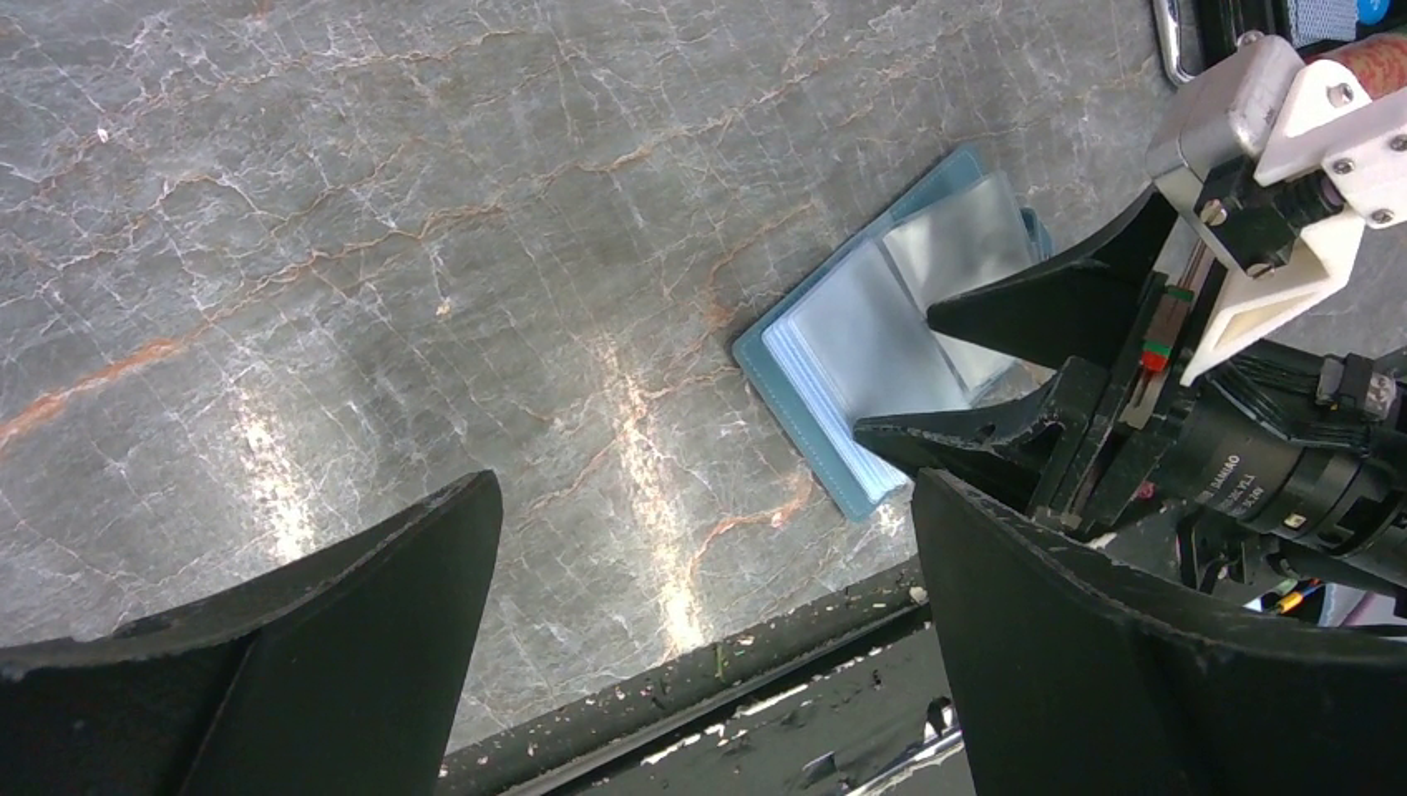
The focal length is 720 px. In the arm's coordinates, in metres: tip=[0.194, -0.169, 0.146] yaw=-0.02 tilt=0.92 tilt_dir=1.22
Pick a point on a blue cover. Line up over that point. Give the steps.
Blue cover: pixel (959, 169)
Spot straight below the gripper: (566, 441)
Offset right in the picture ≈ 0.182 m
Offset up in the picture ≈ 0.123 m
Picture right, in the arm's axes = (cos(yaw), sin(yaw)) = (cos(-0.02), sin(-0.02)) = (1.000, -0.020)
Picture up, in the arm's axes = (-sin(yaw), cos(yaw)) = (0.020, 1.000)
Move = offset right × picture right + offset up × picture up = 0.182 × (1.000, -0.020) + 0.123 × (0.020, 1.000) = (0.184, 0.119) m
New position = tip + move = (0.194, -0.169) + (0.184, 0.119) = (0.378, -0.050) m
Distance to move = √(0.184² + 0.119²) = 0.219 m
Lined up before the move (within 0.02 m)? 0.219 ≥ 0.02, so no
